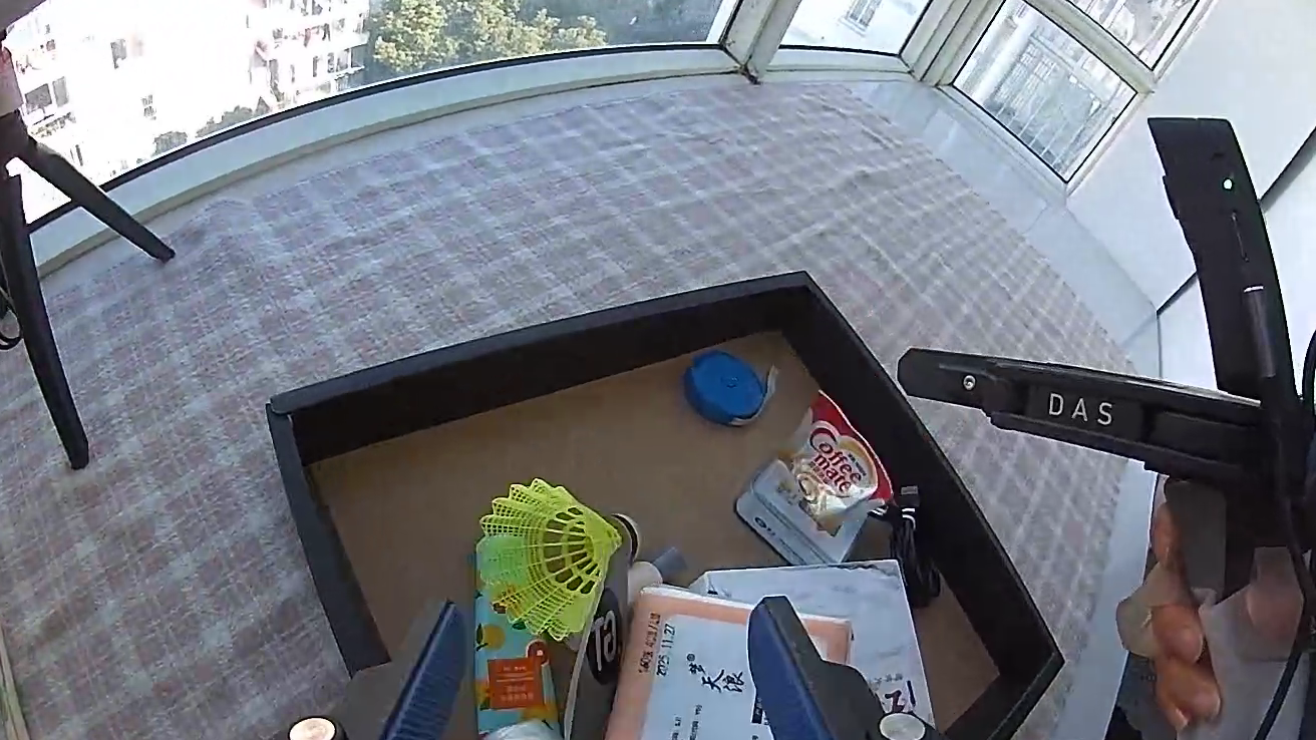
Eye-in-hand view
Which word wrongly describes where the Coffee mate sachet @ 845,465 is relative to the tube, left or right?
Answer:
Left.
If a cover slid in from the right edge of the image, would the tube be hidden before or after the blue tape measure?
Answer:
After.
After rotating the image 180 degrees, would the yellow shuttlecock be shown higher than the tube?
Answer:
No.
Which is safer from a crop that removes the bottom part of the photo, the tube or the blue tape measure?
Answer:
The blue tape measure.
